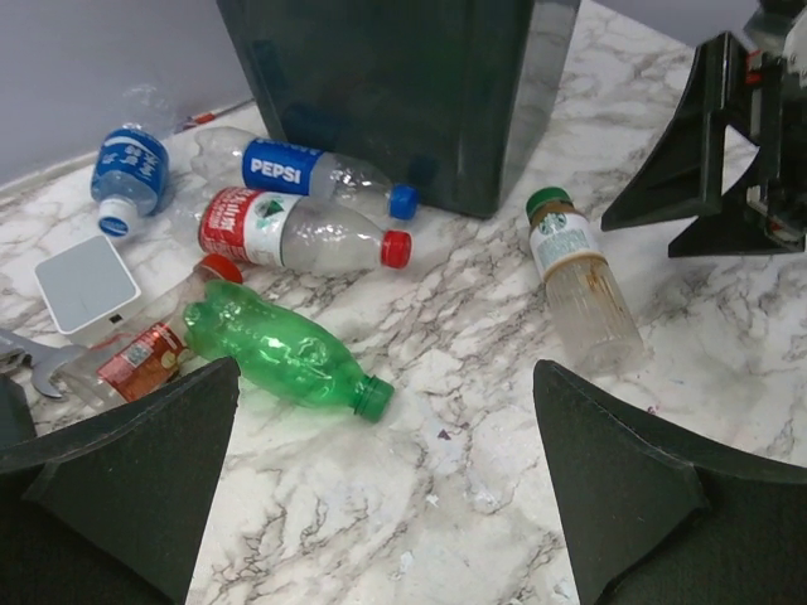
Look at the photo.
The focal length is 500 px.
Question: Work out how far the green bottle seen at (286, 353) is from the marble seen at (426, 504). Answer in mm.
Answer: around 139 millimeters

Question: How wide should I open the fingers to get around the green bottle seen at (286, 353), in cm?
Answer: around 5.8 centimeters

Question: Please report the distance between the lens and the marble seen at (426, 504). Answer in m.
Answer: around 0.329 meters

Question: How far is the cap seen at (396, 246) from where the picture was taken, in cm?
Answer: around 40.9 centimeters

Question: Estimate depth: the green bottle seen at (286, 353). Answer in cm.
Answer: around 34.2 centimeters

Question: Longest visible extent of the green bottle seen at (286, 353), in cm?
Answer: around 15.7 centimeters

